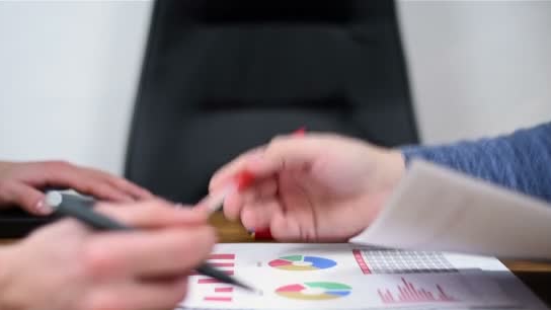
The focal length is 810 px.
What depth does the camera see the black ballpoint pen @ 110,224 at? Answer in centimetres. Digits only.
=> 44.1
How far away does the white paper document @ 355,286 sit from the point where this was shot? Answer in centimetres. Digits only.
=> 56.4
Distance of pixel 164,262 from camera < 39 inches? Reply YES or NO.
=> YES
